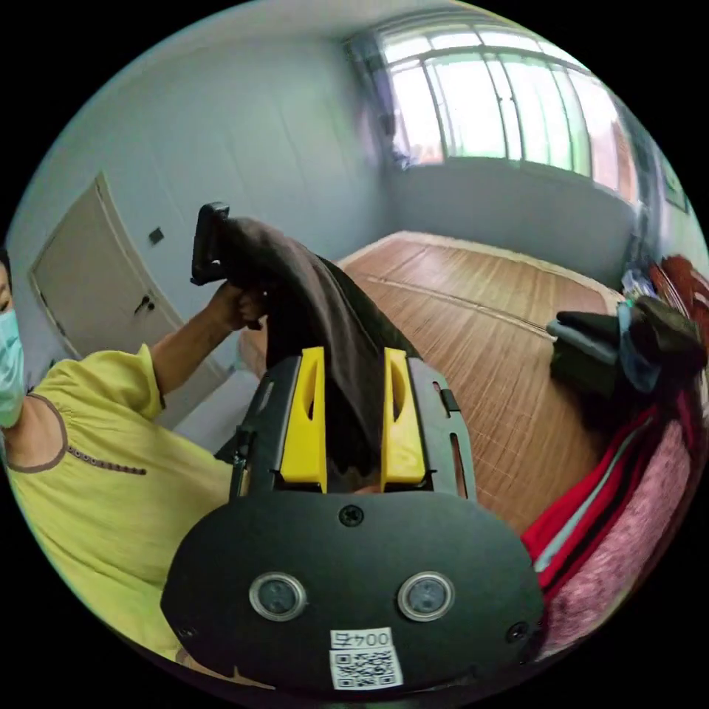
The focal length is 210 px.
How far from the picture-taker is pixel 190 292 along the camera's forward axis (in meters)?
1.212

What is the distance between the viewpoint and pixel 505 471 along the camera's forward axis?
33.2 cm

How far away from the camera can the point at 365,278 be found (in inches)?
40.07

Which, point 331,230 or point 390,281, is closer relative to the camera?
point 390,281

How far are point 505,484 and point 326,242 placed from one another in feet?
6.940

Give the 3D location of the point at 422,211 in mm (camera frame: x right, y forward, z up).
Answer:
(724, 1802, 1570)

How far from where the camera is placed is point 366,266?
3.651ft

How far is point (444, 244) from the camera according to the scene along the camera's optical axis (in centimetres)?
114.8

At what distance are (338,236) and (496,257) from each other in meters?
1.480

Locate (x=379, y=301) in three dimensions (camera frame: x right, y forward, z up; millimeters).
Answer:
(104, 838, 238)

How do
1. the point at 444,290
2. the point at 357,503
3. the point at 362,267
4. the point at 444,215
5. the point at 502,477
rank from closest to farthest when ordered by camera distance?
the point at 357,503
the point at 502,477
the point at 444,290
the point at 362,267
the point at 444,215

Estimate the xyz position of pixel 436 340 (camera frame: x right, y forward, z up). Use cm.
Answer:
(26.4, 63.3, 6.0)

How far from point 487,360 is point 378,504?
2.034ft

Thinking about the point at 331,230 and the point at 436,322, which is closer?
the point at 436,322

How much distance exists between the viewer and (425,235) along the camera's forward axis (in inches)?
52.23

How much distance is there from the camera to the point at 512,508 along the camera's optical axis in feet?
0.904

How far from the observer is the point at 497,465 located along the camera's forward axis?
347 mm

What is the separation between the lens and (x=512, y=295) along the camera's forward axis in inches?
27.18

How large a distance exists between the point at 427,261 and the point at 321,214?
1.206m

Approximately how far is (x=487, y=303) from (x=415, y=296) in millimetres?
298

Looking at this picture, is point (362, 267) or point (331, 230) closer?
point (362, 267)

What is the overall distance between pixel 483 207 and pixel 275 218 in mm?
1819

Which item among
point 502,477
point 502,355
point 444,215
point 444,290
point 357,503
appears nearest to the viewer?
point 357,503
